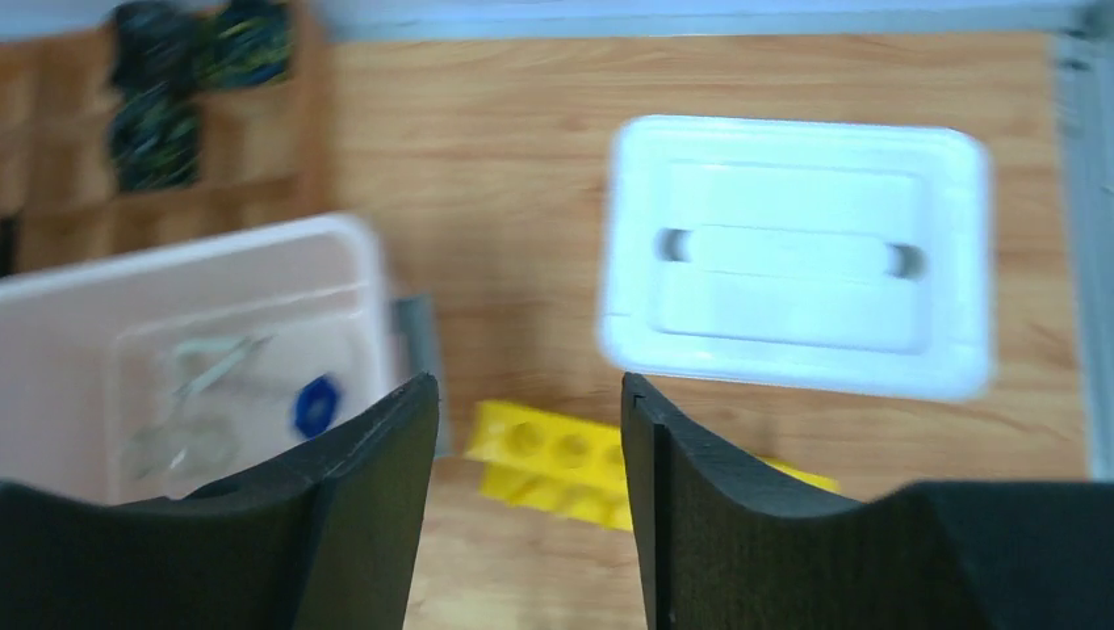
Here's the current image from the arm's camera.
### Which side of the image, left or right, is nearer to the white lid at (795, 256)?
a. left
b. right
b. right

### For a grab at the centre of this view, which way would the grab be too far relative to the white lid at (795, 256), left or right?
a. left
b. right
a. left

